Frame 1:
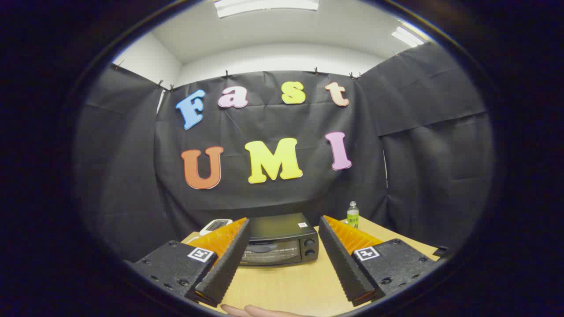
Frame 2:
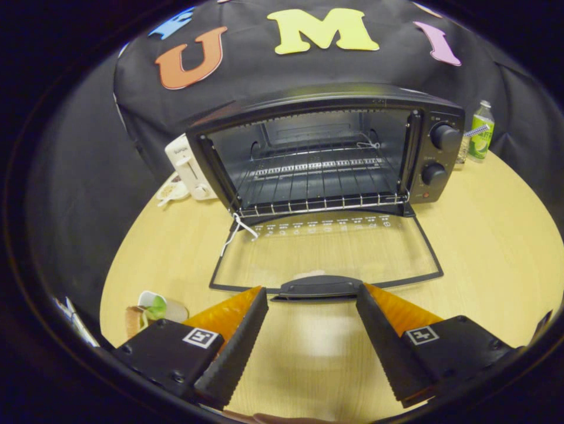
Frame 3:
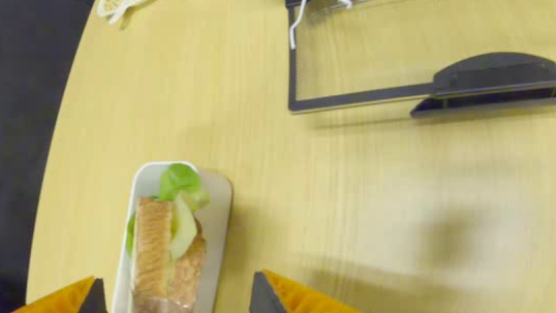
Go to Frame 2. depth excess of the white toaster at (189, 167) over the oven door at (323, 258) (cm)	10.3
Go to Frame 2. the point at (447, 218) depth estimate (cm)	21.6
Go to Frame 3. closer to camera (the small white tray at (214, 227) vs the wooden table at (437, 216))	wooden table
